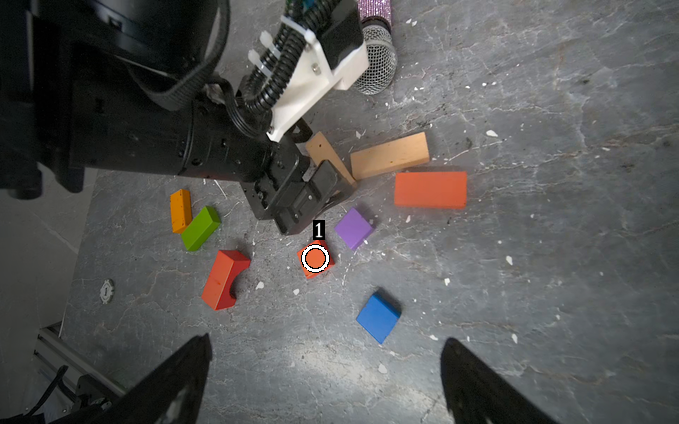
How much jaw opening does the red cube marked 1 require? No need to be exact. 34 mm.
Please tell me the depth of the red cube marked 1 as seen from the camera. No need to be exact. 252 mm.
